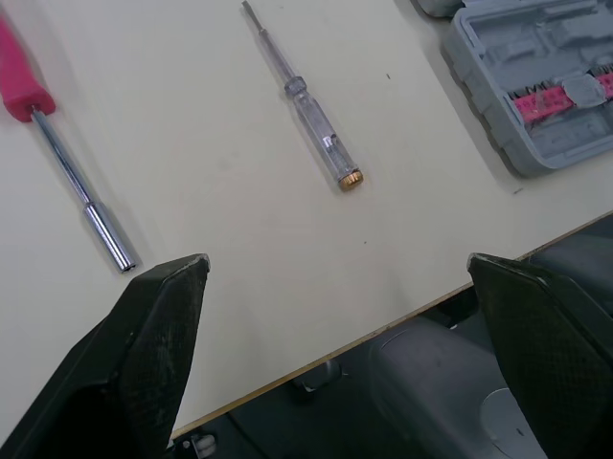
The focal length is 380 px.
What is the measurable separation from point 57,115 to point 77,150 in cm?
2.1

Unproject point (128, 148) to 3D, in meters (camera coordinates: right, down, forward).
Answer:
(-0.087, -0.040, 0.183)

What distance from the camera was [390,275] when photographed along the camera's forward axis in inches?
7.74

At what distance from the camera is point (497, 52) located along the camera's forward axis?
0.805ft

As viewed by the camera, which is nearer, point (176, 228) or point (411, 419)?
point (176, 228)

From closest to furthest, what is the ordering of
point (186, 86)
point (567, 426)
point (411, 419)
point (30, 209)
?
point (567, 426), point (30, 209), point (186, 86), point (411, 419)

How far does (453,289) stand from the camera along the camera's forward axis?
20.4 centimetres

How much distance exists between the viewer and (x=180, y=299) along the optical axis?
0.264 feet

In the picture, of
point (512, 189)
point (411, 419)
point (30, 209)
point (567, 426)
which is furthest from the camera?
point (411, 419)

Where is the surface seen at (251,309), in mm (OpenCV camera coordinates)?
(-26, 37, 175)

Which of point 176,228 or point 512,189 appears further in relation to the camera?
point 512,189

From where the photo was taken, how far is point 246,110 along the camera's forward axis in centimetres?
20.2

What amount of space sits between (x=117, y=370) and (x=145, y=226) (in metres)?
0.129

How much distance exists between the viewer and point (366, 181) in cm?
20.8

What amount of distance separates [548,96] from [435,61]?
0.248ft

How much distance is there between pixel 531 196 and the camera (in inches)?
9.13

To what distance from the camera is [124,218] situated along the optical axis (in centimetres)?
17.3

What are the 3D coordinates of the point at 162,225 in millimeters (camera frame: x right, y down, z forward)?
(-68, -2, 176)

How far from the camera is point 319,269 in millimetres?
189

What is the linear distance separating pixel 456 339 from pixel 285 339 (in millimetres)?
222

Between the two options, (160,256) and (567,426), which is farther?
(160,256)

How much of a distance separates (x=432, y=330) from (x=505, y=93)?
221mm

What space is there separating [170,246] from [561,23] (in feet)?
0.989
